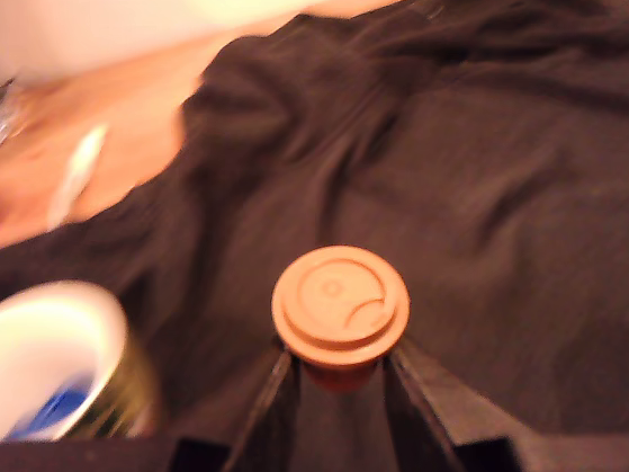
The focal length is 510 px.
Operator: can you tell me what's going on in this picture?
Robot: a gripper is reaching down around a small thing with a round orange cap, over a dark cloth spread on a wooden surface. there's a pale cup or container with something blue inside off to the left. a blurry white object lies on the bare wood further back.
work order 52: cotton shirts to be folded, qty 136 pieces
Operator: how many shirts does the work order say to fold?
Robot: 136 pieces
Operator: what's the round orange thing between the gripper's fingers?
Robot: looks like a cap or lid
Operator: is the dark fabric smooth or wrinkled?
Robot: wrinkled
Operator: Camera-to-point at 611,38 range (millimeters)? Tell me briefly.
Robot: 450 mm, roughly.
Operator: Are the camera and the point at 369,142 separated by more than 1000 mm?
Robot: no
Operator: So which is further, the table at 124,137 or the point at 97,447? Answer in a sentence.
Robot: The table at 124,137 is further.
